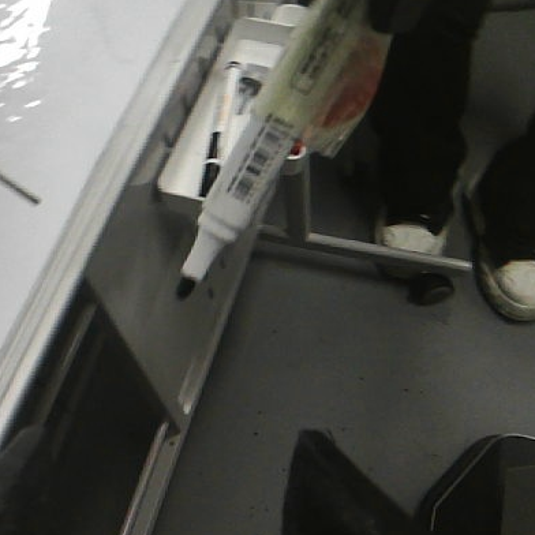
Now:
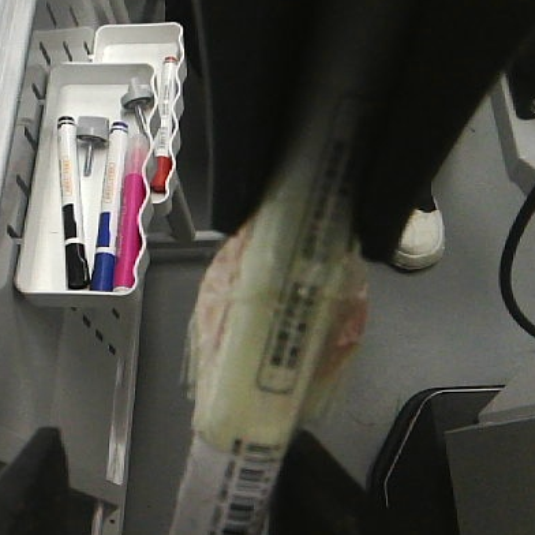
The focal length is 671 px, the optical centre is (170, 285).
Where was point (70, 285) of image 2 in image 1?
[200, 194]
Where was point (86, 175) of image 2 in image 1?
[239, 113]
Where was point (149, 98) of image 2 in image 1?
hidden
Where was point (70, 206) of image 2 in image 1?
[218, 133]
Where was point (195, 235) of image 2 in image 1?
[309, 236]
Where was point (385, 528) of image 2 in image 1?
on the gripper
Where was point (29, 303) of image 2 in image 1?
[162, 206]
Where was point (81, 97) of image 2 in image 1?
[252, 51]
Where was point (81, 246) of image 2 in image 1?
[217, 167]
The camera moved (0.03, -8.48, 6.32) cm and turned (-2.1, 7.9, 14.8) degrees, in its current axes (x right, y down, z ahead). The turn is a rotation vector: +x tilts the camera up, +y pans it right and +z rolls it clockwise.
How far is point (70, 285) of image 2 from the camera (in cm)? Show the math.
Same point in image 1: (200, 194)
Lens distortion: small
Without the rotation = (200, 194) rotated by (2.1, -7.9, -14.8) degrees = (80, 176)
Disparity in y = 176 - 285 = -109 px
Pixels from centre = 176 - 285 = -109 px
Depth = (focal length * move down - pixels from centre * move ahead) / disparity = (671 * (-8.48) - (-109) * 6.32) / (-109) = (-5690.08 - (-688.88)) / (-109) = -5001.2 / (-109) = 45.9 cm
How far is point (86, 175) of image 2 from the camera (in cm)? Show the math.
Same point in image 1: (239, 113)
Lens distortion: small
Without the rotation = (239, 113) rotated by (2.1, -7.9, -14.8) degrees = (98, 87)
Disparity in y = 87 - 175 = -88 px
Pixels from centre = 87 - 285 = -198 px
Depth = (focal length * move down - pixels from centre * move ahead) / disparity = (671 * (-8.48) - (-198) * 6.32) / (-88) = (-5690.08 - (-1251.36)) / (-88) = -4438.72 / (-88) = 50.4 cm
